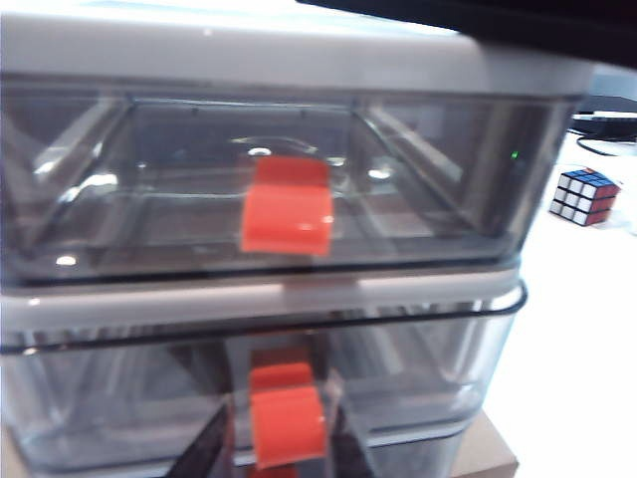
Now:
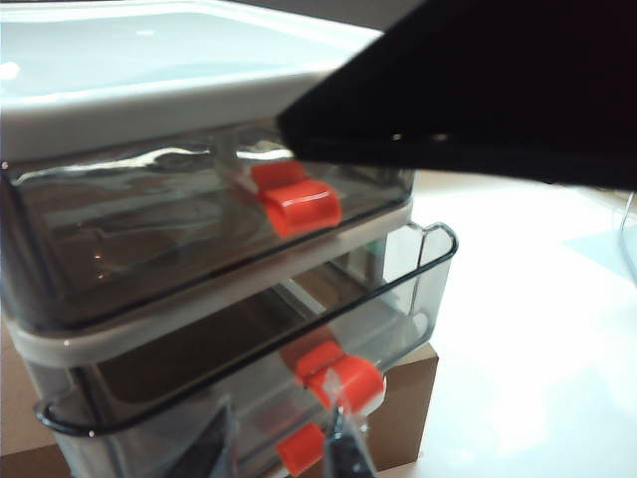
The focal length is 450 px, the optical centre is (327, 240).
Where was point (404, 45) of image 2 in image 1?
moved
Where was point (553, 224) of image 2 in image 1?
[592, 271]
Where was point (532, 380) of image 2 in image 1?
[599, 463]
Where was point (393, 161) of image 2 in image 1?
moved
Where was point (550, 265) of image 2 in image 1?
[597, 318]
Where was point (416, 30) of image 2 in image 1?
moved
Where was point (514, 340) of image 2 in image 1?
[570, 409]
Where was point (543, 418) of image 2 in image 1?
out of view
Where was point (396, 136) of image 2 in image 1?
moved
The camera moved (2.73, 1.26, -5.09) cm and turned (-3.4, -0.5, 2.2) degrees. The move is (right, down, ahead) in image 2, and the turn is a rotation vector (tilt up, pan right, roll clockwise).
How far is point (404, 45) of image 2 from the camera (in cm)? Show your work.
In image 1: it moved, so can't triangulate
Depth by eye ≈ 8.5 cm
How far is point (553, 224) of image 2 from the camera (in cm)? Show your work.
In image 1: (592, 271)
Lens distortion: small
Corrected for the turn = (592, 271) rotated by (3.4, 0.5, -2.2) degrees = (597, 234)
Parallax in x = 597 − 553 = 44 px
Pixels from centre = 597 − 327 = 270 px
Depth = (focal length × move right − pixels from centre × move ahead) ÷ parallax = (450 × 2.73 − 270 × (-5.09)) ÷ 44 = (1228.5 − (-1374.3)) ÷ 44 = 2602.8 ÷ 44 = 59.2 cm
